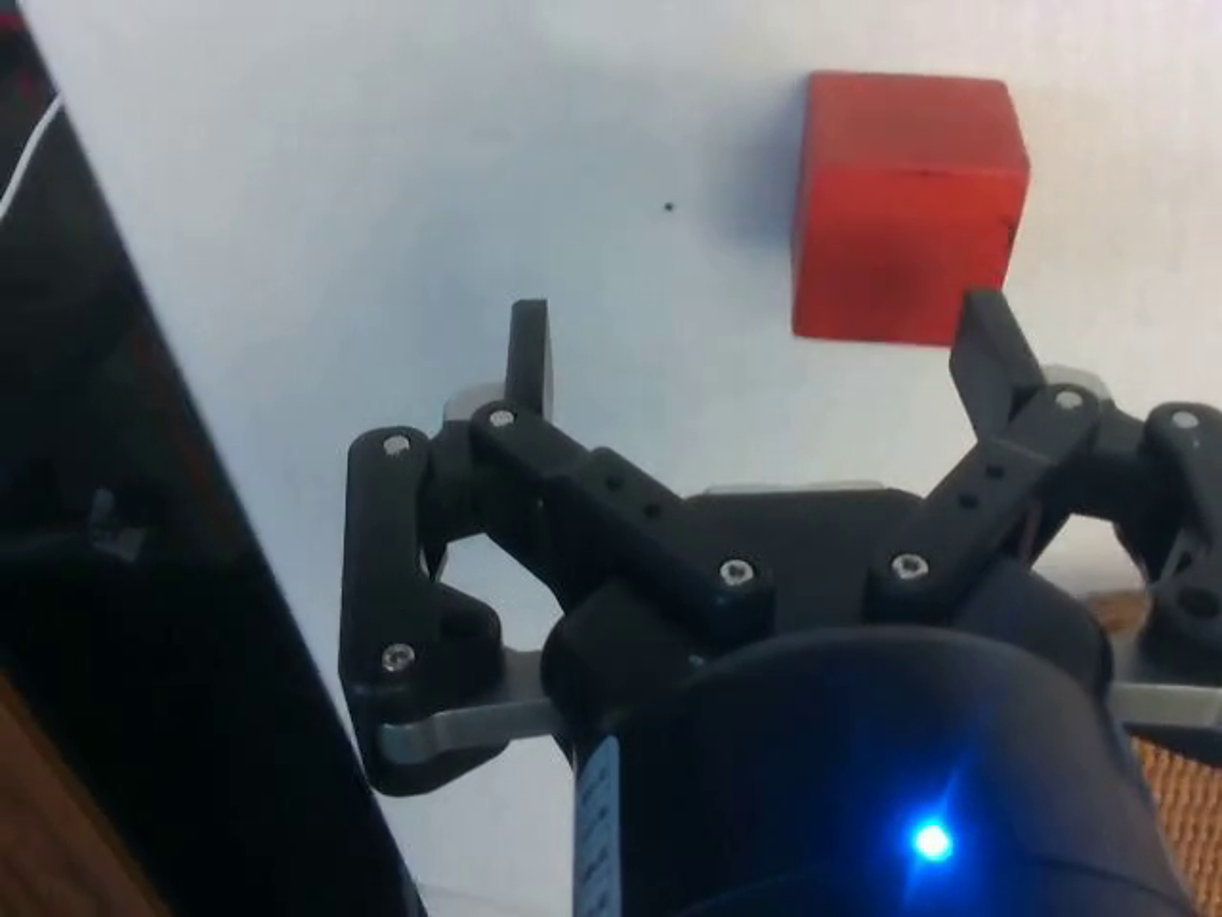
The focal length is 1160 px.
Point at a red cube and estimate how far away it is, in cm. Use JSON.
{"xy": [913, 161], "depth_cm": 25.7}
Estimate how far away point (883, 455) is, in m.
0.380
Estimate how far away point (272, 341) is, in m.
0.378
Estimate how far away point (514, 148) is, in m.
0.320
